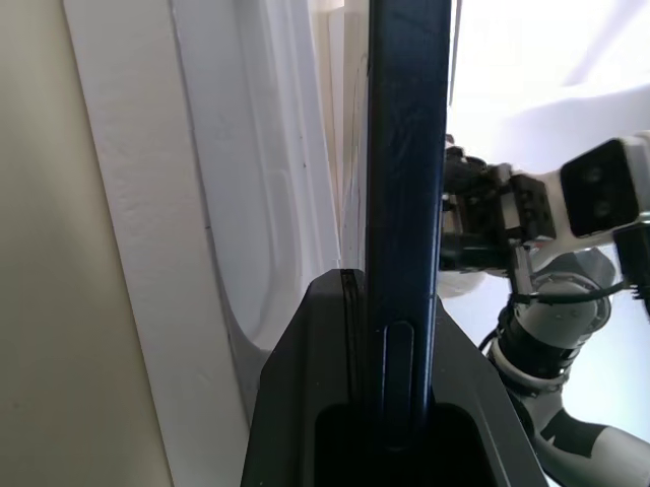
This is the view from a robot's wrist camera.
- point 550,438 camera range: 335 millimetres
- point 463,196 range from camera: 233 millimetres
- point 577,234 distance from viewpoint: 205 millimetres
